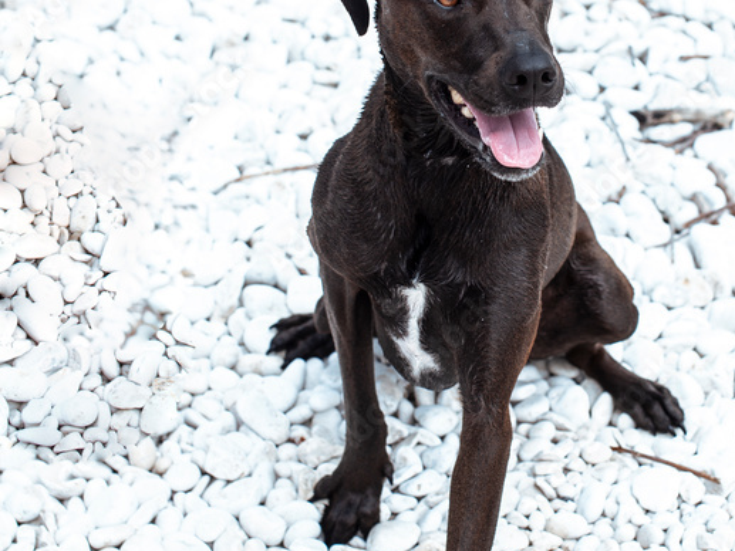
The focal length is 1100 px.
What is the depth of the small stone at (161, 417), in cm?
349.2
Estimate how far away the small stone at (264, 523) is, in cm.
327.3
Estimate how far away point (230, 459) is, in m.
3.441
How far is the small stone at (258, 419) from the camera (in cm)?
359.2
